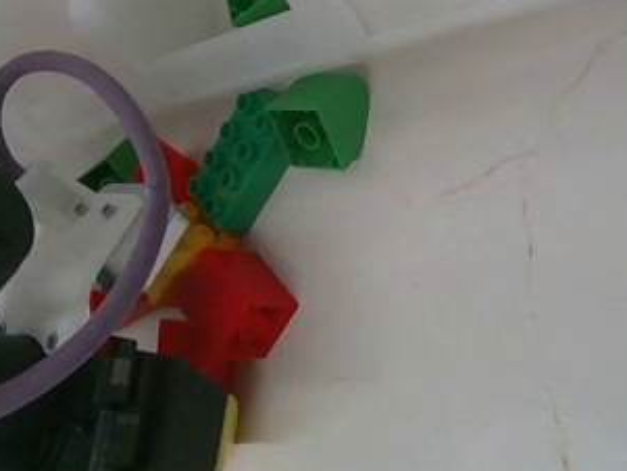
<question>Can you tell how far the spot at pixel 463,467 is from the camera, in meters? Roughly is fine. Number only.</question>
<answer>0.31</answer>
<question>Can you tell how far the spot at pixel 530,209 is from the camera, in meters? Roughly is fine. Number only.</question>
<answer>0.30</answer>
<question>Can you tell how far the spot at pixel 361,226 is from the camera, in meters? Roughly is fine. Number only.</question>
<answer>0.35</answer>
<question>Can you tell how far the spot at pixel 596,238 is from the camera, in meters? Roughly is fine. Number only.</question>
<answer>0.28</answer>
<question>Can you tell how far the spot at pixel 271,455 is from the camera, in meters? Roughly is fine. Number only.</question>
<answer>0.37</answer>
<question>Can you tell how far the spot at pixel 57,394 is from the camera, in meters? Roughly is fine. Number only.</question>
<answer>0.30</answer>
